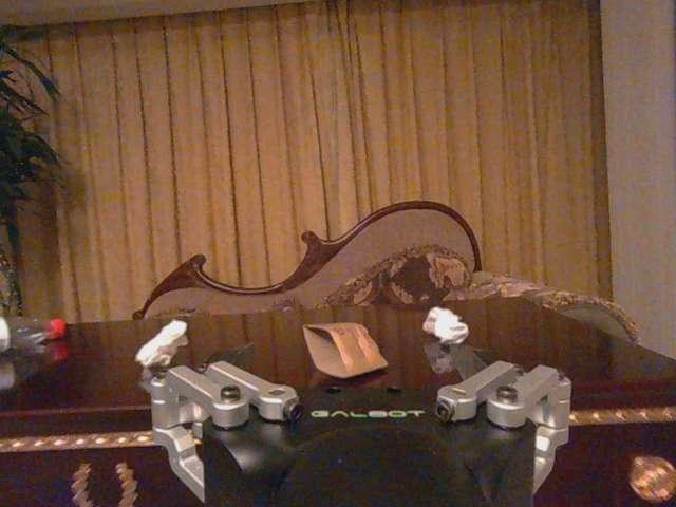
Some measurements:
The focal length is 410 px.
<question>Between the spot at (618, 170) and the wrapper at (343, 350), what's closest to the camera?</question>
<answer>the wrapper at (343, 350)</answer>
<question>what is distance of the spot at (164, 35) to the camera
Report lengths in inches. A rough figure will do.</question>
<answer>99 inches.</answer>
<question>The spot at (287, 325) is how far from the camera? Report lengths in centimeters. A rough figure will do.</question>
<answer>Close to 70 centimeters.</answer>
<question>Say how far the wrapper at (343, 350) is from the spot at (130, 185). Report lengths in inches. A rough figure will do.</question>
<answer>approx 100 inches</answer>
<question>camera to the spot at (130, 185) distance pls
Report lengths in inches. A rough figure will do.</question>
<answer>Depth: 101 inches.</answer>
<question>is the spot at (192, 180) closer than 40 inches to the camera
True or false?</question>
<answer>false</answer>
